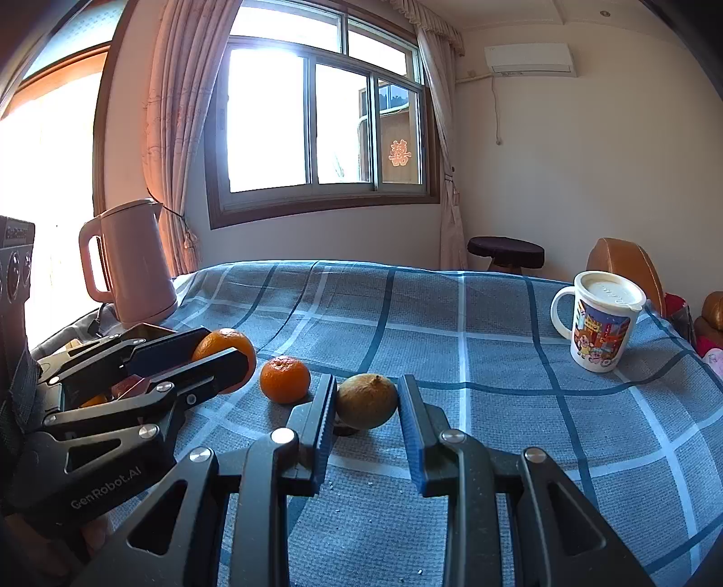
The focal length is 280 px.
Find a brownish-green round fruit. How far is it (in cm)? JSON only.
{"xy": [367, 401], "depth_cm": 10.8}
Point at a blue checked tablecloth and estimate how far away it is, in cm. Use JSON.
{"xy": [452, 316], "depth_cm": 35.7}
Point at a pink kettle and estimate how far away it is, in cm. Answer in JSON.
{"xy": [131, 262], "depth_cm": 36.4}
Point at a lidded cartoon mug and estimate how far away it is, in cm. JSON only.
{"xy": [599, 321], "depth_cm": 21.6}
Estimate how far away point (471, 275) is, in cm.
38.2
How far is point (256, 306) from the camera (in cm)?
42.0
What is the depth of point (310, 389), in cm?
25.5
